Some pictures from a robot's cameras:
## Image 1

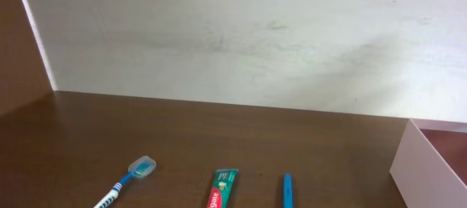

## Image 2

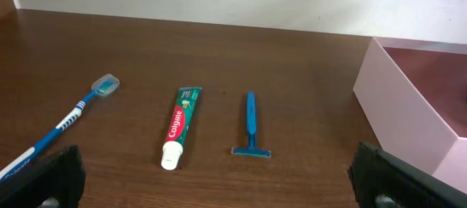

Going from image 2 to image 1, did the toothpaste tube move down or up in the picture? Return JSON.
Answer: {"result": "down"}
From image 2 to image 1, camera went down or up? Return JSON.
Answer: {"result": "up"}
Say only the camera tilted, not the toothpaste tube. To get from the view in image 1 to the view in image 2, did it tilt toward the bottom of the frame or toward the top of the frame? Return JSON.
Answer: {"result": "toward the bottom of the frame"}
